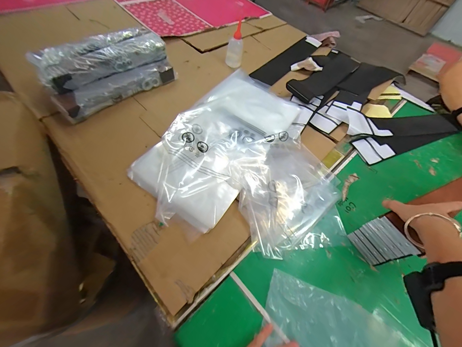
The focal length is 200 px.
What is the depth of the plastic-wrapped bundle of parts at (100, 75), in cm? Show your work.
Edges: (47, 90), (162, 39)
Actual span ≈ 40.2 cm
Span in pixels = √((162 - 47)² + (90 - 39)²) = 126 px
Depth = focal length × actual span / span in pixels = 200 × 40.2 / 126 = 63.8 cm
